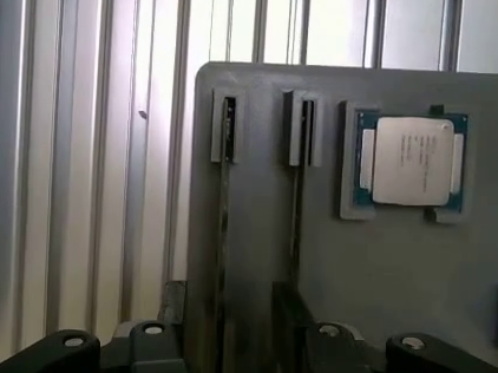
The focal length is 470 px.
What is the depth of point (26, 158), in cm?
24.6
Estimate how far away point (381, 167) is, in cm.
22.1
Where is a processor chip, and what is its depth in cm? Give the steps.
Pixel: (413, 155)
Edge pixels: (411, 204), (415, 117)
Size in the image = √((415 − 411)² + (204 − 117)²) = 87 px
Actual size ≈ 4.2 cm
Distance from the camera = focal length × actual size ÷ size in the image = 470 × 4.2 ÷ 87 = 22.7 cm
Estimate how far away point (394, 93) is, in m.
0.234
